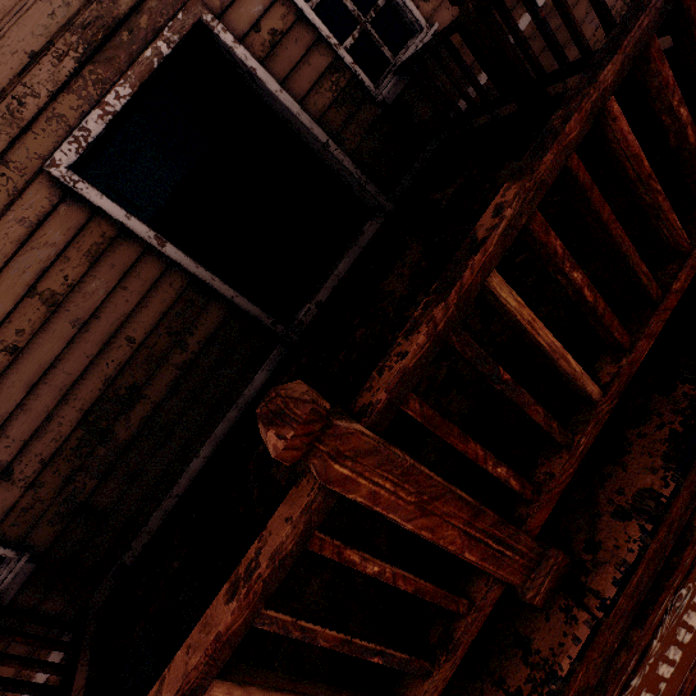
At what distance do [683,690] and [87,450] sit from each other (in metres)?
4.09

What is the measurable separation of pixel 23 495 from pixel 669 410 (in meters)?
4.43

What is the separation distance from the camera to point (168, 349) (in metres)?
3.69

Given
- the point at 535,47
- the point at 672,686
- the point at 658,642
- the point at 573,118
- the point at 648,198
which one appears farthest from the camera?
the point at 535,47

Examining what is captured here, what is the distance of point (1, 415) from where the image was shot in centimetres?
333

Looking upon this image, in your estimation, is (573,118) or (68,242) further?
(68,242)

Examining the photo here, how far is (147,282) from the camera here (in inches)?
138

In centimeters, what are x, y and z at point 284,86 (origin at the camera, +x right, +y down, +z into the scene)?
(-56, -234, 360)

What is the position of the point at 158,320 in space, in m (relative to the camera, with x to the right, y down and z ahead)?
(-1.63, -0.25, 3.61)

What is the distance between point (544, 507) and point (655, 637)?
0.74m

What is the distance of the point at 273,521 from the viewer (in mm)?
998

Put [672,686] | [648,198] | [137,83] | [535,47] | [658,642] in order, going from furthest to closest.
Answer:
[535,47], [137,83], [672,686], [658,642], [648,198]

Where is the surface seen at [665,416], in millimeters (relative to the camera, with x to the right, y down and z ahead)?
(1059, 225, 1319)

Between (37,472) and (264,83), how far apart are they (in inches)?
147

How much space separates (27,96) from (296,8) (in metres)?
2.24

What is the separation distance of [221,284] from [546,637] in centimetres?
327

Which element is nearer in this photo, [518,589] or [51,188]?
[518,589]

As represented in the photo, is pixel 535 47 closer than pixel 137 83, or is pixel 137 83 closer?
pixel 137 83

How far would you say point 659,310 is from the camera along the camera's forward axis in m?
1.31

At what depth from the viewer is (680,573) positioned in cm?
142

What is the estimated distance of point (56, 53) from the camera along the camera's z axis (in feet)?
9.80

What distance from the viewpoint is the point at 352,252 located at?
4.15m

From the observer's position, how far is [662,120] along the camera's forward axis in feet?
4.03
